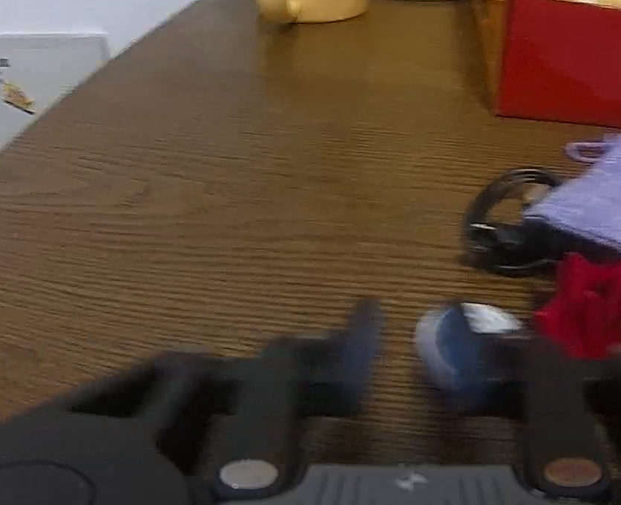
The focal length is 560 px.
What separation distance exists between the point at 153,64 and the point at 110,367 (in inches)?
9.87

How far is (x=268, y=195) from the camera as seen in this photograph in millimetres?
236

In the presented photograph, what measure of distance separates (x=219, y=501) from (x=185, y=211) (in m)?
0.18

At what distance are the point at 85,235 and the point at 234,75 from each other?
6.40 inches

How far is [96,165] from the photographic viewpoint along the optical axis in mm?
259

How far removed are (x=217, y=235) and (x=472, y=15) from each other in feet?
1.09

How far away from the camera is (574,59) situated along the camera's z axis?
0.811ft

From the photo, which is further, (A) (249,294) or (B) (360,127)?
(B) (360,127)

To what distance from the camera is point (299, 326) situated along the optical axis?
0.18m

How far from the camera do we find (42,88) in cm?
97.4

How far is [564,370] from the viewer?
3.42 inches

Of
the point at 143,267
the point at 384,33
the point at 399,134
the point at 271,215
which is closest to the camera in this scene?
the point at 143,267

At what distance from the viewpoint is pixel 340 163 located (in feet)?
0.83

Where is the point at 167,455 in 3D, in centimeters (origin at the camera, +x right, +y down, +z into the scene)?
(-2.1, 2.9, 7.4)

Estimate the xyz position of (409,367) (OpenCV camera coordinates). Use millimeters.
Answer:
(29, 35, 165)

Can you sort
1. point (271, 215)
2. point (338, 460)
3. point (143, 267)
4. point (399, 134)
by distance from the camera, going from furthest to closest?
point (399, 134) > point (271, 215) > point (143, 267) > point (338, 460)

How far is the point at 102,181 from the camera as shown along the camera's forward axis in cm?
24.9

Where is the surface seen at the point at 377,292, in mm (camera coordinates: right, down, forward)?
(23, 14, 190)

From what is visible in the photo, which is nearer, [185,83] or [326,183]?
[326,183]

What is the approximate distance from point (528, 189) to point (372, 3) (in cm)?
30.4

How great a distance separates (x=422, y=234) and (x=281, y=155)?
8.4 cm

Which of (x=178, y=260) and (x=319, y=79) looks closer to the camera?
(x=178, y=260)

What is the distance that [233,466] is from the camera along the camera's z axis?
0.07 meters
